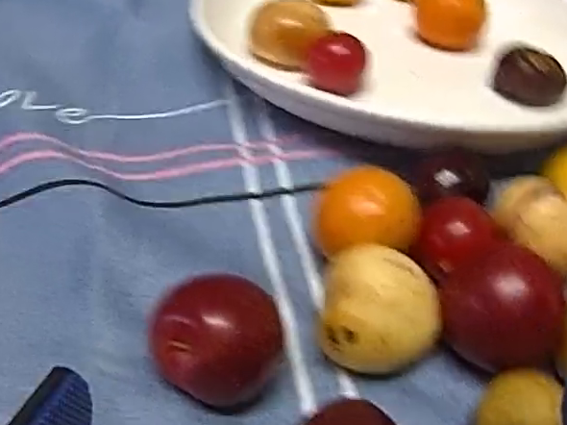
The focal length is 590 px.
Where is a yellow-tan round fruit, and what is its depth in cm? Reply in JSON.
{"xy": [381, 319], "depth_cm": 16.8}
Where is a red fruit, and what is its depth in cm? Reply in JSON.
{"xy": [215, 337], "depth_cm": 15.6}
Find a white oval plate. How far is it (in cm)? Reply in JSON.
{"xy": [423, 97], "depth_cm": 30.3}
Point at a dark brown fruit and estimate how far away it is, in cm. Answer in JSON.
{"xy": [530, 76], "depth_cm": 29.3}
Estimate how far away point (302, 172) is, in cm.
25.2
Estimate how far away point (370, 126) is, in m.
0.24
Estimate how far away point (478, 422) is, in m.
0.16
